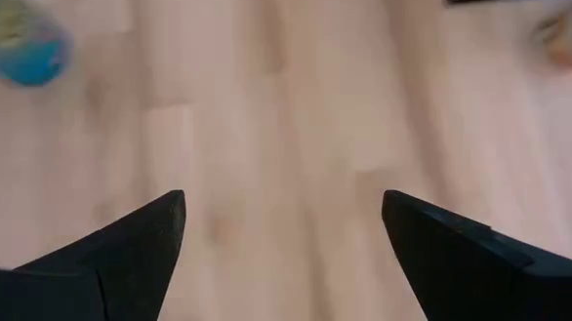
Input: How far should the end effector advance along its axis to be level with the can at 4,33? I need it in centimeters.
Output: 12.9 centimeters
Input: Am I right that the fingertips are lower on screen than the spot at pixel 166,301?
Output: no
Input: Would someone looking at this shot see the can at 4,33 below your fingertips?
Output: no
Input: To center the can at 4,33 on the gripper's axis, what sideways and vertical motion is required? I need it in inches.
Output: 7.2 inches to the left and 2.1 inches up
